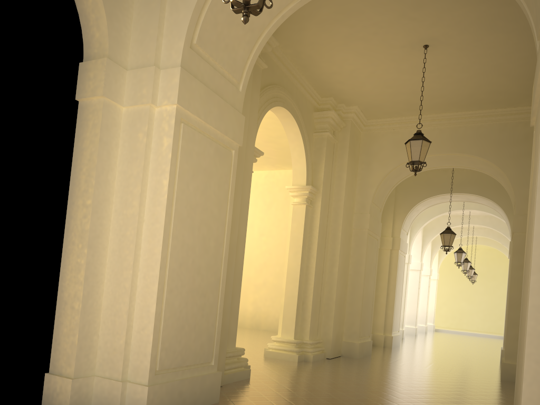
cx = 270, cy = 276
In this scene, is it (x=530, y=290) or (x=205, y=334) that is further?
(x=205, y=334)

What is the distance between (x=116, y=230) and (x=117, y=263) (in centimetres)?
38

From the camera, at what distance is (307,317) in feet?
37.8

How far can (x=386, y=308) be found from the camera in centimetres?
1687

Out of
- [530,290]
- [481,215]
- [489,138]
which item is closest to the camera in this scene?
[530,290]

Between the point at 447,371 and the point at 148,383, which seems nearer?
the point at 148,383

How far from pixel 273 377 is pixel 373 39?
6726 mm

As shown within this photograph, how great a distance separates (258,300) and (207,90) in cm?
1397

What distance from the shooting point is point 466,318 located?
3602 cm

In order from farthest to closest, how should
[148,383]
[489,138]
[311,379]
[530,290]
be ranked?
[489,138] → [311,379] → [148,383] → [530,290]

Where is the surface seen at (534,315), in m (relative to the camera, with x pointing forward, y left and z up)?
(3.50, -2.01, -0.30)

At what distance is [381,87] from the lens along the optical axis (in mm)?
10804

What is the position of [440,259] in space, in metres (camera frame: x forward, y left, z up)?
(32.02, -11.83, 1.14)

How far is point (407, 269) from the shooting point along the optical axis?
2176 cm

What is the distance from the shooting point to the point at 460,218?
2449 cm

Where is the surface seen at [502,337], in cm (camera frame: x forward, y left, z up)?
(3031, -1528, -404)

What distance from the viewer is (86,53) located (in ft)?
17.5

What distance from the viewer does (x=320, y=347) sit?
11883 millimetres

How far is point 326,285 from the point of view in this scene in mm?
12172

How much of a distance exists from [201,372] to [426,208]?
14156mm

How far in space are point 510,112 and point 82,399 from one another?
11409mm

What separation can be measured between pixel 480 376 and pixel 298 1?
9.41 metres

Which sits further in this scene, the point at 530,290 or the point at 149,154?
the point at 149,154
